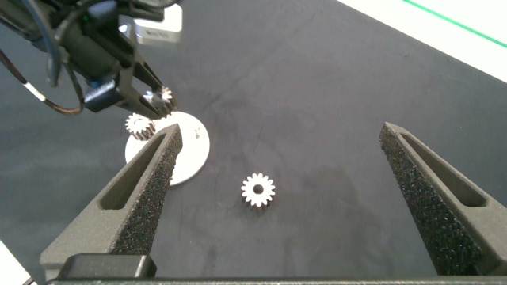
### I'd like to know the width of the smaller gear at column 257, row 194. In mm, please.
47 millimeters

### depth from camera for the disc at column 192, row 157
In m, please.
0.425 meters

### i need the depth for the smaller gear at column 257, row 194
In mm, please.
401 millimeters

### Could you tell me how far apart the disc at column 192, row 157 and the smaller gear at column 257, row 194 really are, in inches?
4.9 inches

